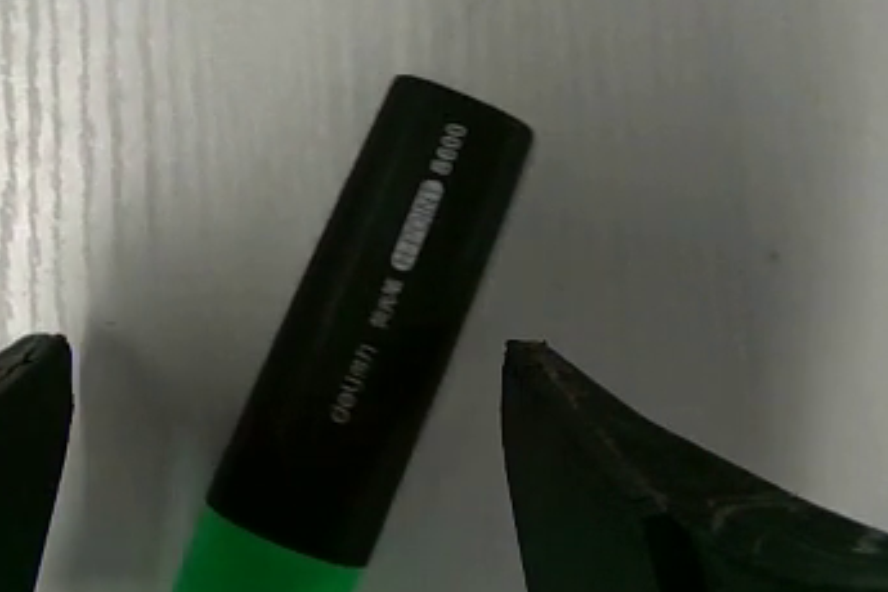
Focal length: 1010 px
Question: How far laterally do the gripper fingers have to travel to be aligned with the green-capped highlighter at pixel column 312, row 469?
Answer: Right 5 millimetres

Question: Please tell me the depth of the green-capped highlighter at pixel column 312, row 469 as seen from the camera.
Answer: 152 millimetres

